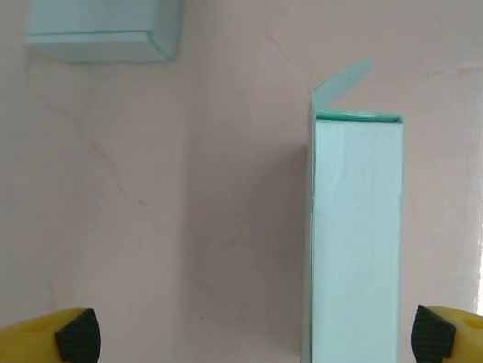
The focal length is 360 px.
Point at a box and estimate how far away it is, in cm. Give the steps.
Pixel: (88, 15)
Endpoints: (28, 15), (180, 15)
Apparent size = 180 - 28 = 152 px
True size: about 11.1 cm
Depth = focal length * true size / apparent size = 360 * 11.1 / 152 = 26.3 cm
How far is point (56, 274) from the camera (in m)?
0.301
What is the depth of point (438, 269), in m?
0.250
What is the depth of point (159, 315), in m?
0.284
